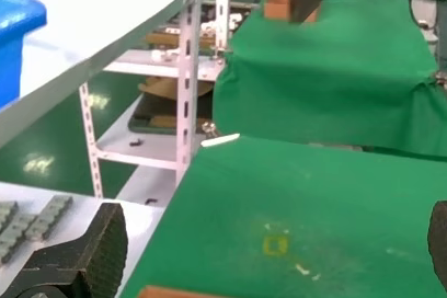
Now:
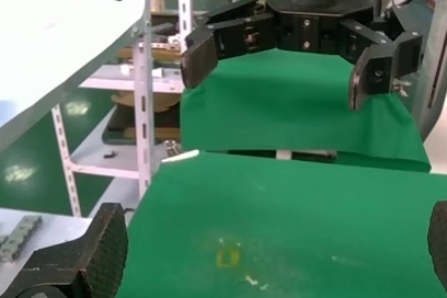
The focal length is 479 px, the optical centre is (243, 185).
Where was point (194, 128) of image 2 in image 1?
[228, 116]
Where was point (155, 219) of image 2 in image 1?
[195, 202]
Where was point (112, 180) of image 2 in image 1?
[136, 168]
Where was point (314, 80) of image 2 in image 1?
[354, 71]
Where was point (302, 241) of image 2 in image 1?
[354, 231]
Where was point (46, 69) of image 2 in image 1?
[100, 25]
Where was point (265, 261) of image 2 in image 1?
[316, 250]
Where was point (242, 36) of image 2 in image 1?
out of view
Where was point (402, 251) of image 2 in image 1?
out of view
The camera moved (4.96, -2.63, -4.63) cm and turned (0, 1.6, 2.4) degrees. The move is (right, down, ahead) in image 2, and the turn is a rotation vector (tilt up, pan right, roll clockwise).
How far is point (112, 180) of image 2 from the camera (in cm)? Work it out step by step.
In image 1: (136, 168)
Lens distortion: small
Corrected for the turn = (136, 168) rotated by (0, -1.6, -2.4) degrees = (121, 173)
Parallax in x = 121 - 112 = 9 px, too small to triangulate
Estimated depth ≈ 218.6 cm
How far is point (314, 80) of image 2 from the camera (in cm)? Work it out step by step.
In image 1: (354, 71)
Lens distortion: small
Corrected for the turn = (354, 71) rotated by (0, -1.6, -2.4) degrees = (335, 67)
Parallax in x = 335 - 314 = 21 px
Pixels from centre = 335 - 243 = 92 px
Depth = (focal length * move right - pixels from centre * move ahead) / parallax = (479 * 4.96 - 92 * (-4.63)) / 21 = (2375.84 - (-425.96)) / 21 = 2801.8 / 21 = 133.4 cm
